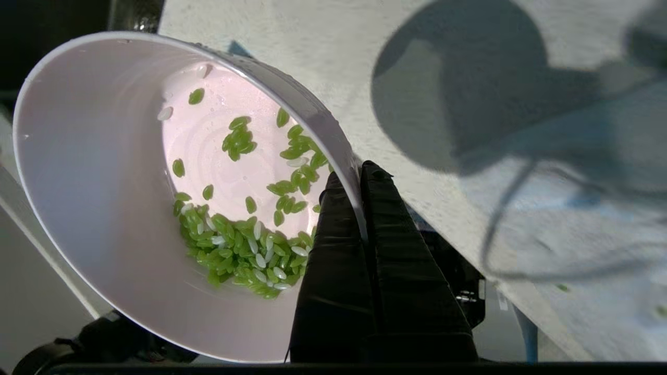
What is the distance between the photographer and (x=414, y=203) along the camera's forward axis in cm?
30.6

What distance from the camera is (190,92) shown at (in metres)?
0.15

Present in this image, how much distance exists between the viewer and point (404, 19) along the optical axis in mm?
249

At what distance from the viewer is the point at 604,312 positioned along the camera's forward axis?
244mm

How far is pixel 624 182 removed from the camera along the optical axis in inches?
8.23

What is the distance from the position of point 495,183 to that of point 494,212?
26mm

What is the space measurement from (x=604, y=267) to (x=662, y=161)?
0.08 meters

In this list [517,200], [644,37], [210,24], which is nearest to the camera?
[644,37]

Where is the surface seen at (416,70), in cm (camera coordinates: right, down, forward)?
(6.5, -9.5, 26.0)

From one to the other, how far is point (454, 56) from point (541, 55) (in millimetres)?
56

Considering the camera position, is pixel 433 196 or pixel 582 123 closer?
pixel 582 123

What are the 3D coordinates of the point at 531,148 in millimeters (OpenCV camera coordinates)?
(141, -31, 235)

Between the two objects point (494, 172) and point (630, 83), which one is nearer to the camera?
point (630, 83)

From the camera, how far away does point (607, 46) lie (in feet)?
0.64

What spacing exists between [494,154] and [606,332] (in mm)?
157

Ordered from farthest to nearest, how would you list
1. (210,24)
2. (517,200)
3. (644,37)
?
1. (210,24)
2. (517,200)
3. (644,37)

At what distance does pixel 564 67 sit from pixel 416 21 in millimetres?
104

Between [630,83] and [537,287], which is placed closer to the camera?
[630,83]

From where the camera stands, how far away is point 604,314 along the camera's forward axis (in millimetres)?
244

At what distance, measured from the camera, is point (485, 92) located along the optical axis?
240mm

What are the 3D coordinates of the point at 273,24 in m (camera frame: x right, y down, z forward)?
(-0.054, -0.151, 0.300)

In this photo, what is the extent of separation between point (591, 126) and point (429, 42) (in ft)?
0.40

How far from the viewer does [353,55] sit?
0.919 feet
